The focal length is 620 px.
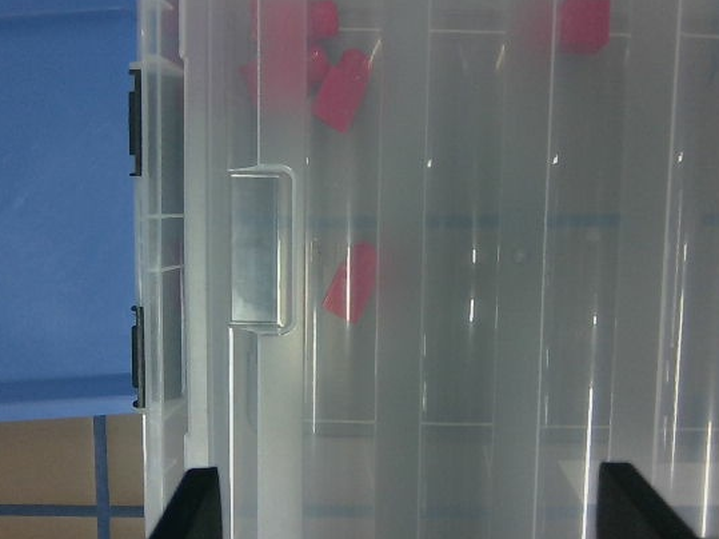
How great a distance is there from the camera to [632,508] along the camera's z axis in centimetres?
12.7

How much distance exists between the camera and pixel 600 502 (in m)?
0.145

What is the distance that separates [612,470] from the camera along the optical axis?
0.458ft

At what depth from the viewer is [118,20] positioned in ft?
1.495

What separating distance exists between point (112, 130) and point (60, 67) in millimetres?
61

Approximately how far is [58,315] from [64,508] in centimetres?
15.8

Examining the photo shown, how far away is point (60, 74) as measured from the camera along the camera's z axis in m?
0.462

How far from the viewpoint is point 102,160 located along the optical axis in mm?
468

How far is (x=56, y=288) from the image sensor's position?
0.479m

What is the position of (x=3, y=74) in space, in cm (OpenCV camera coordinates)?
(-27.0, -14.8, 46.3)

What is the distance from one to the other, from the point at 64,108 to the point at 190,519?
0.427 metres

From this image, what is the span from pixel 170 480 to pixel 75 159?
0.294 meters

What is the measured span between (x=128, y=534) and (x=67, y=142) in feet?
1.031

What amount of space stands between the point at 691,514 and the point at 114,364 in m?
0.399

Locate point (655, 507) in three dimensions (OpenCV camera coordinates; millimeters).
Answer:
(59, 47, 123)

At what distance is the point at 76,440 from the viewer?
493 mm

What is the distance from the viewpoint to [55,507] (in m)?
0.501

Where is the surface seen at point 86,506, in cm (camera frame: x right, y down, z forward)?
(-22.0, 19.0, 50.0)
